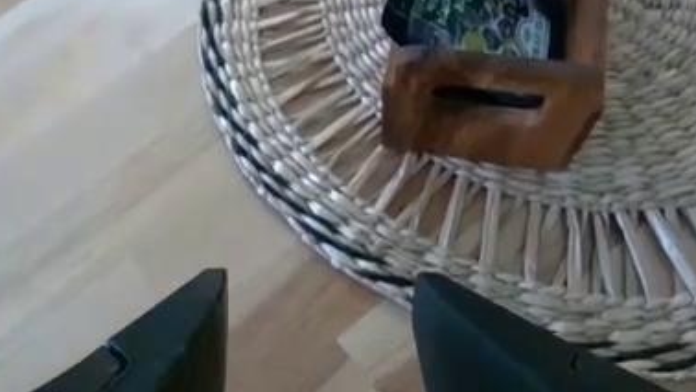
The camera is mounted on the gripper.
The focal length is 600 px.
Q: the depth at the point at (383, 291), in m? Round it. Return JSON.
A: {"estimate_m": 0.25}
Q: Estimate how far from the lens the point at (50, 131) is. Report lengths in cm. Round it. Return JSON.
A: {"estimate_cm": 29}
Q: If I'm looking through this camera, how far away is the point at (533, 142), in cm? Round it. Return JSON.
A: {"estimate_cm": 25}
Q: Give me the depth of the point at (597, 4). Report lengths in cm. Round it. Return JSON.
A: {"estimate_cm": 24}
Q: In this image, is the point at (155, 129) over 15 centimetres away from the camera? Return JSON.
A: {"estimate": true}
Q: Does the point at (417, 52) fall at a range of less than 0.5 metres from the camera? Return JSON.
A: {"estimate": true}
